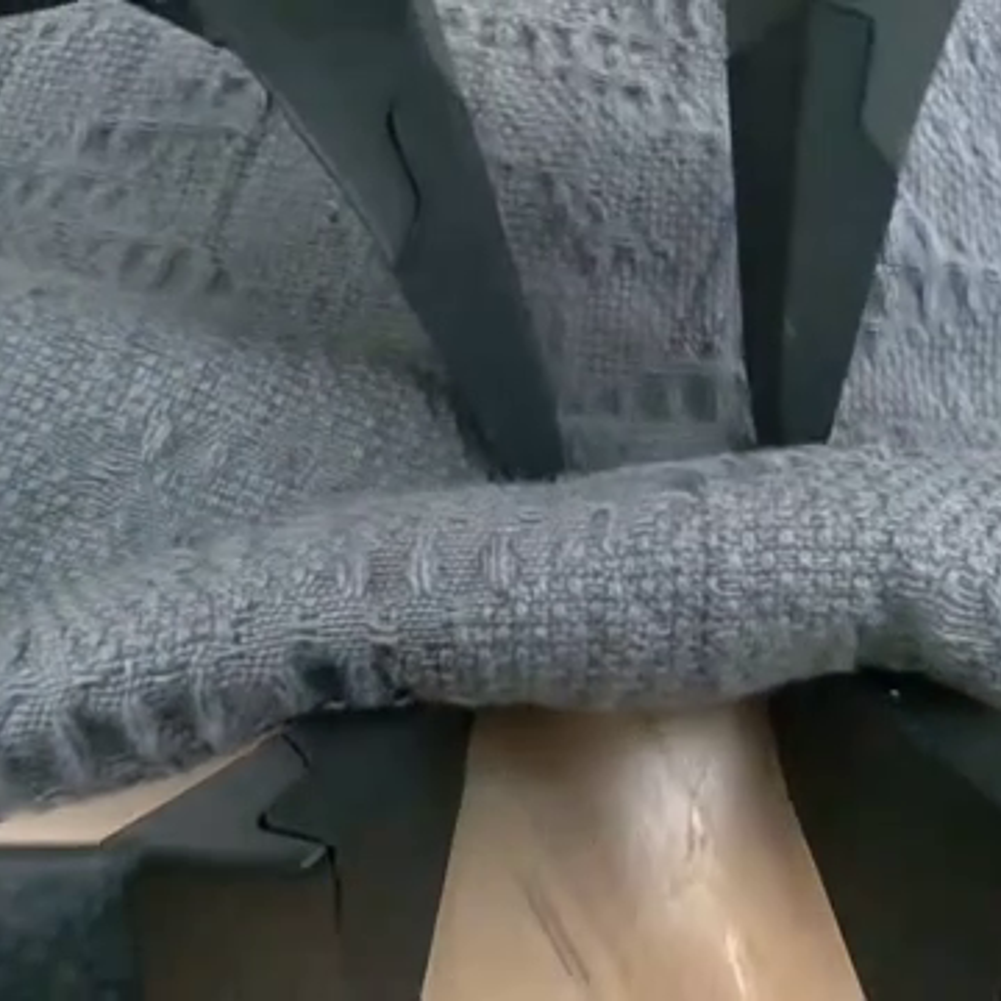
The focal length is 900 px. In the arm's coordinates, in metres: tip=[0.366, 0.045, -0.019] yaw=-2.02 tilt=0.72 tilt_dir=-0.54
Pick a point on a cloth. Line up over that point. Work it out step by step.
Cloth: at (90, 518)
Spot straight below the gripper: (632, 657)
Error right in the image ≈ -0.060 m
Error up in the image ≈ 0.012 m
Image right, in the arm's axes = (cos(yaw), sin(yaw)) = (cos(-2.02), sin(-2.02)) = (-0.434, -0.901)
Image up, in the arm's axes = (-sin(yaw), cos(yaw)) = (0.901, -0.434)
Move = error right * image right + error up * image up = -0.060 * (-0.434, -0.901) + 0.012 * (0.901, -0.434) = (0.037, 0.049) m
Target = tip + move = (0.366, 0.045) + (0.037, 0.049) = (0.403, 0.094) m
Length of the move = sqrt(0.037^2 + 0.049^2) = 0.061 m
Lined up already (within 0.02 m)? 0.061 >= 0.02, so no
